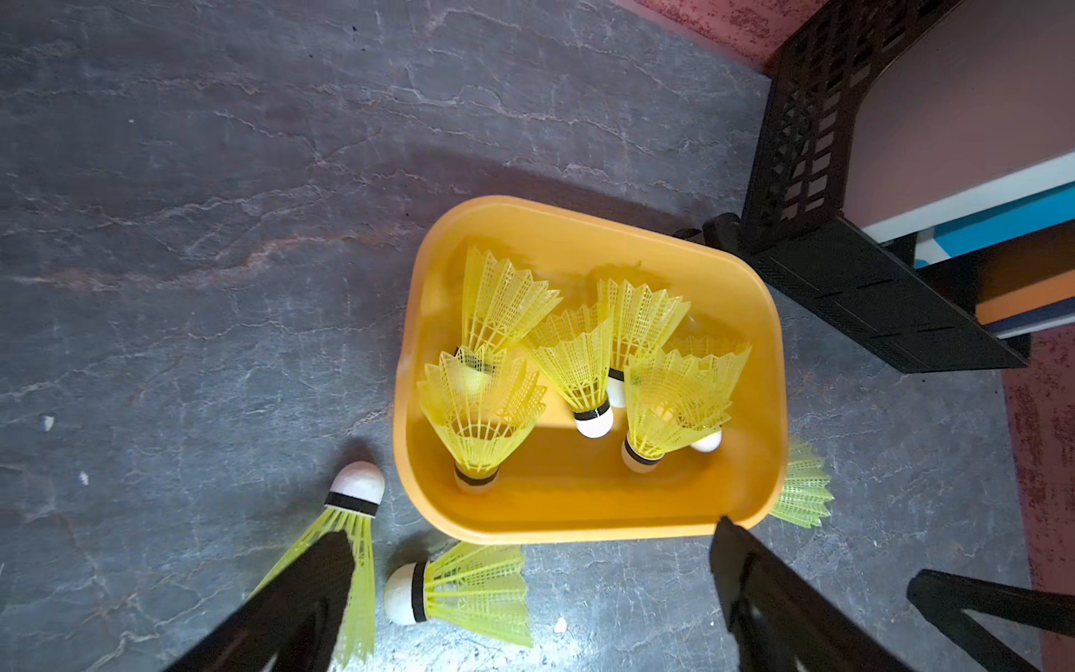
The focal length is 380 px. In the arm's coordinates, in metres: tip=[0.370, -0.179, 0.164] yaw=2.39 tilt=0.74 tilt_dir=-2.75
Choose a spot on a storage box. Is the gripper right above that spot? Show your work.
Storage box: at (580, 527)
Going straight down, the gripper lands at: (453, 473)
Offset right in the picture ≈ 0.059 m
Offset up in the picture ≈ -0.023 m
Picture right, in the arm's axes = (cos(yaw), sin(yaw)) = (cos(2.39), sin(2.39)) = (-0.731, 0.683)
Picture up, in the arm's axes = (-sin(yaw), cos(yaw)) = (-0.683, -0.731)
Move = offset right × picture right + offset up × picture up = 0.059 × (-0.731, 0.683) + (-0.023) × (-0.683, -0.731) = (-0.027, 0.057) m
Goal = tip + move = (0.370, -0.179) + (-0.027, 0.057) = (0.343, -0.122) m
Distance to move = √((-0.027)² + 0.057²) = 0.063 m
Lined up (within 0.02 m)? 0.063 ≥ 0.02, so no
